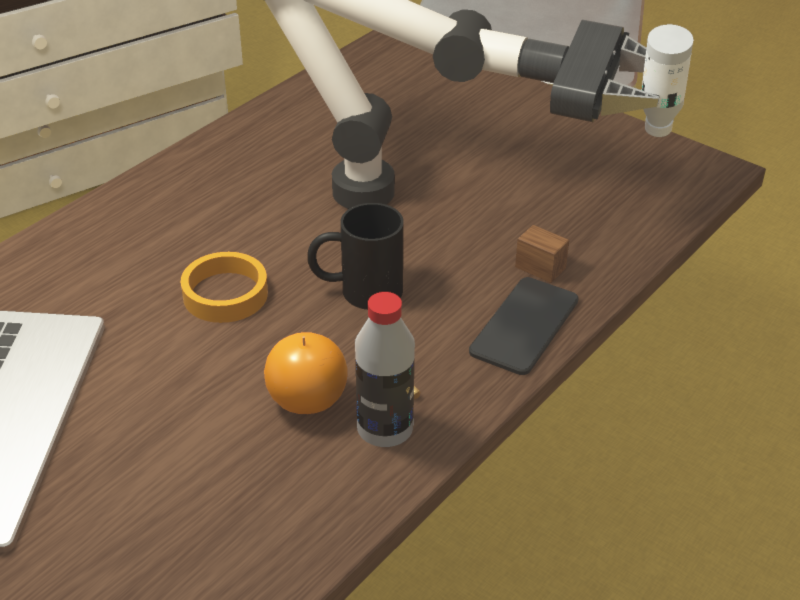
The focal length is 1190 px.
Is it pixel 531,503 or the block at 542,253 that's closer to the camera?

The block at 542,253.

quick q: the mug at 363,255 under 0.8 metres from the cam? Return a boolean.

False

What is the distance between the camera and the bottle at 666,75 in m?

1.24 metres.

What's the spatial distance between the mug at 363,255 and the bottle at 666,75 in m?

0.37 metres.

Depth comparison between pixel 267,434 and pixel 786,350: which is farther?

Pixel 786,350.

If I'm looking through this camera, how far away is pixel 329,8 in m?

1.30 metres.

